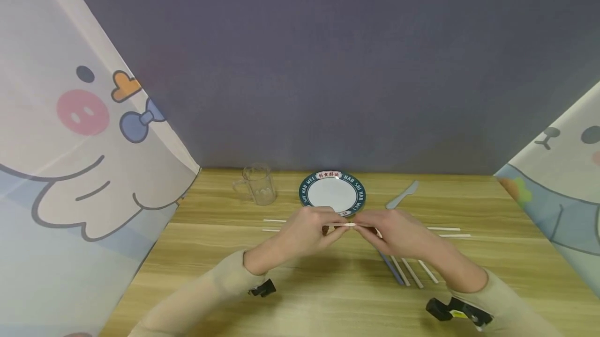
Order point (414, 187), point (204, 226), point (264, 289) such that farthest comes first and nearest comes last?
point (414, 187) → point (204, 226) → point (264, 289)

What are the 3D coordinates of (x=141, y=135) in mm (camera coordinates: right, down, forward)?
(-380, -86, 503)

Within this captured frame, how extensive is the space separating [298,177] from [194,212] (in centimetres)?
34.3

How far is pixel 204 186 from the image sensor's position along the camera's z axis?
2.287 feet

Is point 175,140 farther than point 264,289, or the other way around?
point 175,140

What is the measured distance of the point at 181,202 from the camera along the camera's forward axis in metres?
0.651

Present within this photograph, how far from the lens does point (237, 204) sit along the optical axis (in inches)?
25.26

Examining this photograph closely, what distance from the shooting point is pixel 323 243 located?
360 millimetres

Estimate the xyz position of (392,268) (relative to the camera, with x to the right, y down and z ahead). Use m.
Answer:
(0.209, 0.257, 0.489)

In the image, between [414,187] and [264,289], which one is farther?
[414,187]

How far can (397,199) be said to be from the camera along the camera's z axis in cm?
63.4

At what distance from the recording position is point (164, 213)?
1.958 feet

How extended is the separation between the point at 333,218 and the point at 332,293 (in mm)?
226

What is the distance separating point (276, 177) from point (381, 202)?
34.8cm

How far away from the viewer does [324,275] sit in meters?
0.485

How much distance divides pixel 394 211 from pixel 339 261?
24.1 cm

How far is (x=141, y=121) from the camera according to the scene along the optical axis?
0.500m

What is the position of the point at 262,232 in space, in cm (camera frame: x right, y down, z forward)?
(-10.6, 19.1, 56.6)

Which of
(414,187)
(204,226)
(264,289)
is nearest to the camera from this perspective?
(264,289)

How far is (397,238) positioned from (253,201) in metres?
0.426

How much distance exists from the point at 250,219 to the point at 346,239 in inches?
10.84

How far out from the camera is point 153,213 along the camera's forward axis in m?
0.549
